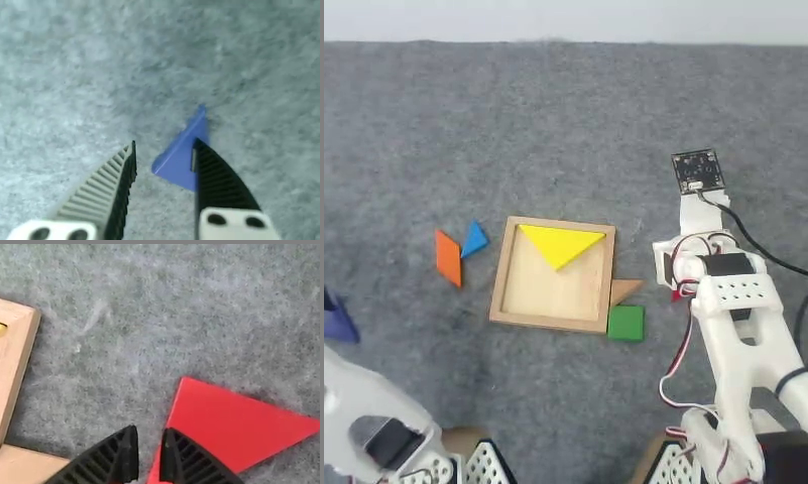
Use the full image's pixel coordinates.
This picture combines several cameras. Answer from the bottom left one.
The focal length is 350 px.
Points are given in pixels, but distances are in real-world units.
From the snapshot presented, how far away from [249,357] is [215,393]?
25mm

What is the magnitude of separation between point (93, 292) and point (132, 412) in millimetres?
60

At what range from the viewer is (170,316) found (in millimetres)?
166

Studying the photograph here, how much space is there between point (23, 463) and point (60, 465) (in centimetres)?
1.6

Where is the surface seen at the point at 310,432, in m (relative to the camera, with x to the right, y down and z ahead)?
(0.067, 0.030, 0.153)

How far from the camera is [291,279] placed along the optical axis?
16.9cm

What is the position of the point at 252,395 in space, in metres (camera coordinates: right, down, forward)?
(0.043, 0.015, 0.162)

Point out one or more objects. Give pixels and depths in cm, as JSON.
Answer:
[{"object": "flat red triangle", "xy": [238, 425], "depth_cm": 15.3}]

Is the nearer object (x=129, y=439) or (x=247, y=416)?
(x=129, y=439)

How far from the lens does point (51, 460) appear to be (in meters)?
0.152

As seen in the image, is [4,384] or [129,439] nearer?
[129,439]

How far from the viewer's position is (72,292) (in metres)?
0.168

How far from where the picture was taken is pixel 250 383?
0.162 m

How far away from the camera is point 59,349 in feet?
0.540

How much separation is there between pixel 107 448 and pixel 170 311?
7.6cm

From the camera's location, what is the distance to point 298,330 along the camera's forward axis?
166 millimetres

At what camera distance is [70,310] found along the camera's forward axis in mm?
167
